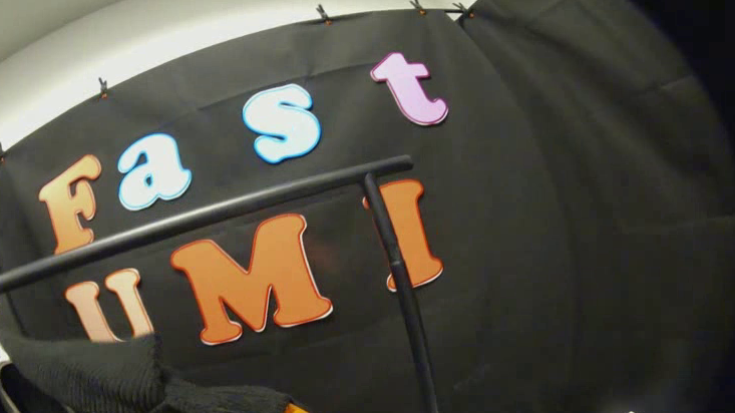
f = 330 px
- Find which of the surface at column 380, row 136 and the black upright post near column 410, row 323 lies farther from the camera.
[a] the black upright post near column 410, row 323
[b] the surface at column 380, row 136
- b
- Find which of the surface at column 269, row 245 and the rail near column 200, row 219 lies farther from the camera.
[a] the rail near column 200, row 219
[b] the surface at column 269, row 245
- b
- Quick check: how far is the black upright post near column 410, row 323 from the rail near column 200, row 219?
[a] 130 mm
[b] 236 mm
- b
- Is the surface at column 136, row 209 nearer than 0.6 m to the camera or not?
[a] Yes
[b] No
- b
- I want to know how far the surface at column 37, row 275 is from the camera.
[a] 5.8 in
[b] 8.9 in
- a
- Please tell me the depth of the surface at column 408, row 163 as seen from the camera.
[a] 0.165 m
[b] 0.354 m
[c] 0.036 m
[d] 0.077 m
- b
